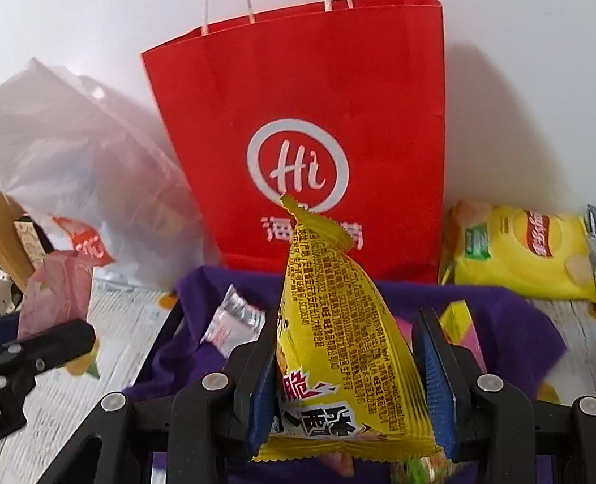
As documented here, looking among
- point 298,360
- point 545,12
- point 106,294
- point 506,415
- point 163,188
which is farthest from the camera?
point 106,294

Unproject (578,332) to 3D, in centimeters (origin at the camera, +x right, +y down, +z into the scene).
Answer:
(26.4, 9.3, 24.6)

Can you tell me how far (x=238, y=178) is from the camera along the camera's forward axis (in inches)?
11.42

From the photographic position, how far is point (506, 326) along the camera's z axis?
25.4 cm

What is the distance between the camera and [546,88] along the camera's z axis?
0.851 ft

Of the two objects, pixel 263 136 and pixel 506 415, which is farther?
pixel 263 136

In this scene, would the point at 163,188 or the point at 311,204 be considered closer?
the point at 311,204

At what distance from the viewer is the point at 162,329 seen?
33.0 cm

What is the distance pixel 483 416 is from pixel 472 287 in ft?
0.812

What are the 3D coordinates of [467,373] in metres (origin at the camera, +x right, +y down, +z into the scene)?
(0.042, 0.034, 0.077)

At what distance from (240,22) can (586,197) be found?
44.1 centimetres

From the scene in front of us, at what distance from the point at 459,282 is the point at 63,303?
0.311 meters

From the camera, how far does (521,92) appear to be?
0.273 meters

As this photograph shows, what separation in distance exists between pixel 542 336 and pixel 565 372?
0.045m

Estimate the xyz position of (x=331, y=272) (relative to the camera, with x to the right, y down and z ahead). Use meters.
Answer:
(0.010, 0.009, 0.102)

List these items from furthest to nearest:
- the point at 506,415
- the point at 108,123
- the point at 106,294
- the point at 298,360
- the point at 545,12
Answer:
the point at 106,294, the point at 108,123, the point at 545,12, the point at 298,360, the point at 506,415

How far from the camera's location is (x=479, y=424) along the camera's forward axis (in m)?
0.064

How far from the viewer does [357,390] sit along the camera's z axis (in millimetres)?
89

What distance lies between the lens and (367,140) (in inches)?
8.96

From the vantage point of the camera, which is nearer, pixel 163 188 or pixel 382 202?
pixel 382 202

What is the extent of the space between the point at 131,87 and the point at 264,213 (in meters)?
0.276

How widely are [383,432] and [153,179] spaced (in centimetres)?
34.2

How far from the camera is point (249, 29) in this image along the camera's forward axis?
0.195 m
